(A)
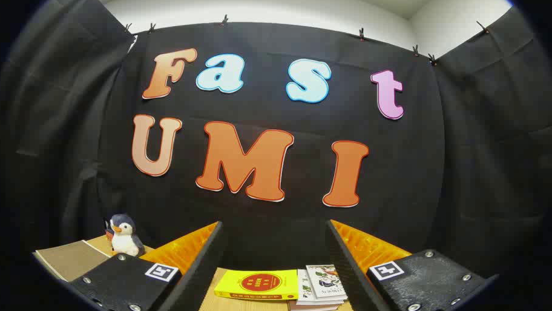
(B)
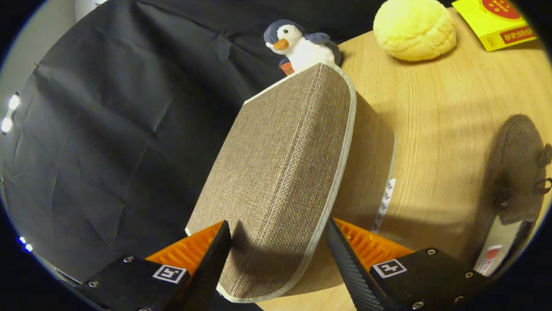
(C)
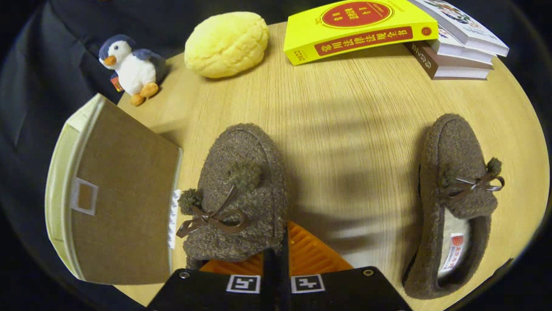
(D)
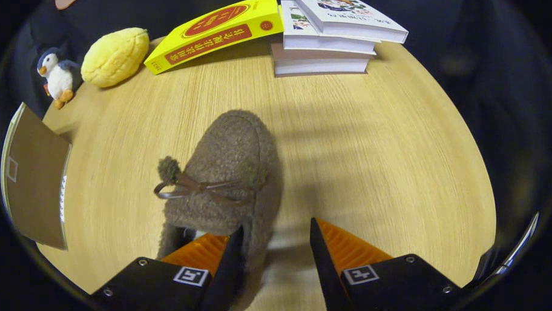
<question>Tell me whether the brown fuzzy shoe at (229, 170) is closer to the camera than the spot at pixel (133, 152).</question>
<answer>Yes</answer>
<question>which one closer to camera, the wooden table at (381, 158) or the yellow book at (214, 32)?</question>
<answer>wooden table</answer>
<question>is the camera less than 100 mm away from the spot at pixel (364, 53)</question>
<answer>No</answer>
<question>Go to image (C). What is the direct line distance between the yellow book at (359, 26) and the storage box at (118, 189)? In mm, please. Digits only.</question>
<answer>428</answer>
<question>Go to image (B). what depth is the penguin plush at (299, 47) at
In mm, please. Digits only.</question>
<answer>424</answer>
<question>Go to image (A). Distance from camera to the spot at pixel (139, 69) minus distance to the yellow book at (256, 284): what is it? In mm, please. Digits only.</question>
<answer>412</answer>
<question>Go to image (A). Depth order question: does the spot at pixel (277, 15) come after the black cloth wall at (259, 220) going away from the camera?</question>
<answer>Yes</answer>
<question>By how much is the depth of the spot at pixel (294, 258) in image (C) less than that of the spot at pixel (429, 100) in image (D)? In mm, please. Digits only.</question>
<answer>146</answer>
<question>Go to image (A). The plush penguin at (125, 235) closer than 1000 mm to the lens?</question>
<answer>Yes</answer>
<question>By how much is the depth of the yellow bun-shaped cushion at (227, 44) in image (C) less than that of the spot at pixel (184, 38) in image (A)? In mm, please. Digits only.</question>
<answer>638</answer>
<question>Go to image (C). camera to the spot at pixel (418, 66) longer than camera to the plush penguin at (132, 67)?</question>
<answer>No</answer>
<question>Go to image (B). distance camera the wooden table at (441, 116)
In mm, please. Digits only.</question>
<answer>202</answer>
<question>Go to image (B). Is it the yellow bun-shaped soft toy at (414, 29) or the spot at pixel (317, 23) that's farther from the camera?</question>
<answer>spot at pixel (317, 23)</answer>
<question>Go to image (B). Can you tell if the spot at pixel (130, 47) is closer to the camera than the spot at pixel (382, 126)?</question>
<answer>No</answer>
